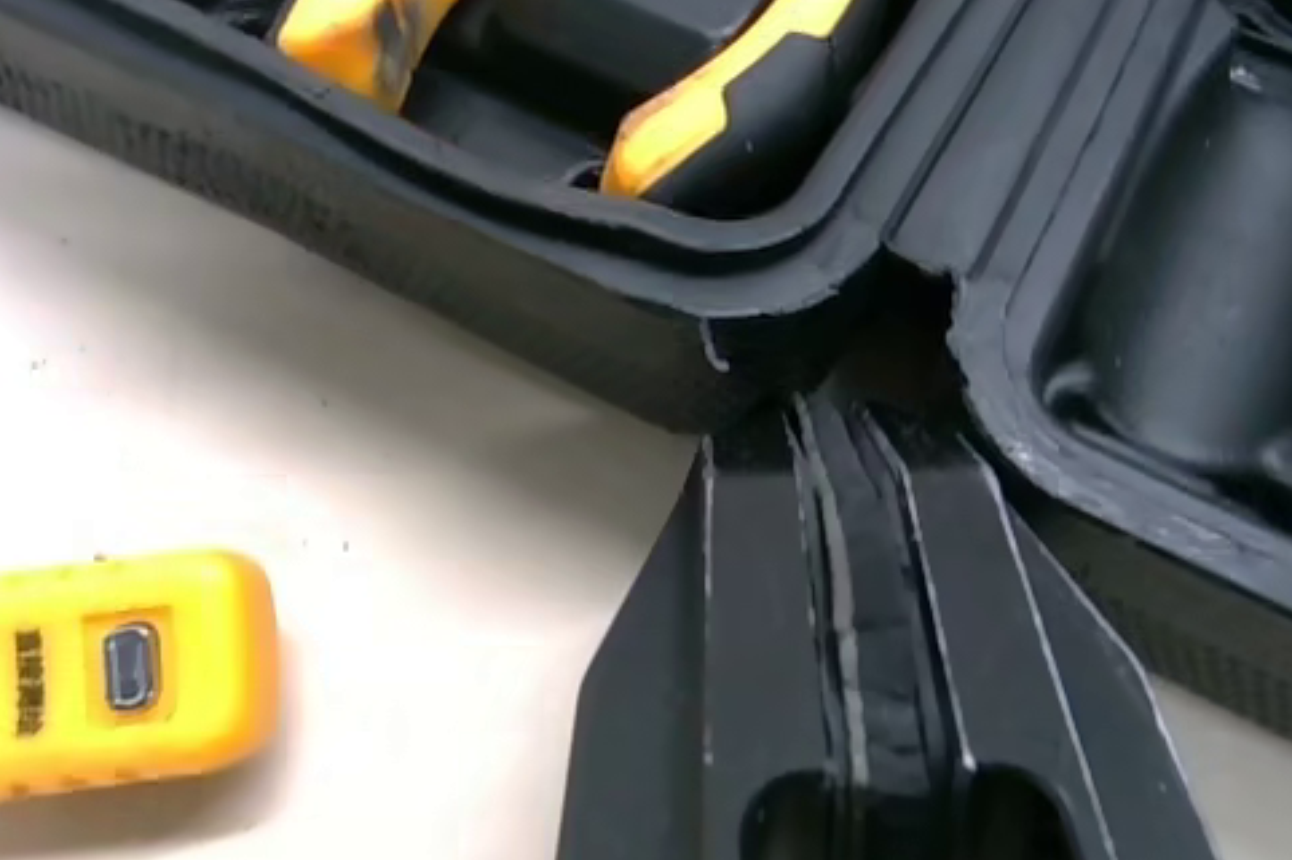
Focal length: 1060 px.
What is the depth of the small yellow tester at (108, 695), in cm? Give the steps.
Real size ≈ 1.8 cm
Opposite edges: (93, 563), (119, 783)
Apparent size = sqrt((119 - 93)^2 + (783 - 563)^2) = 222 px
Distance from the camera = focal length * real size / apparent size = 1060 * 1.8 / 222 = 8.6 cm
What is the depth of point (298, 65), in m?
0.084
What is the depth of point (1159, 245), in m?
0.112
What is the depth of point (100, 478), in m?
0.105
